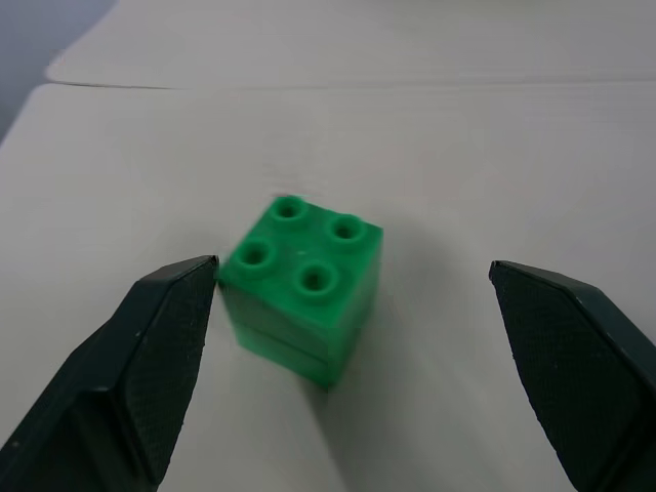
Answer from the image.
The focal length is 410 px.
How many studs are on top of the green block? There are four studs on top of the green block.
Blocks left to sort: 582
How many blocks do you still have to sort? 582 blocks
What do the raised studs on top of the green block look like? They are round with a hollow in the middle of each.
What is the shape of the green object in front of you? Roughly a cube
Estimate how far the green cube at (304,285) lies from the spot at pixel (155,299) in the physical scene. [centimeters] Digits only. 3.9
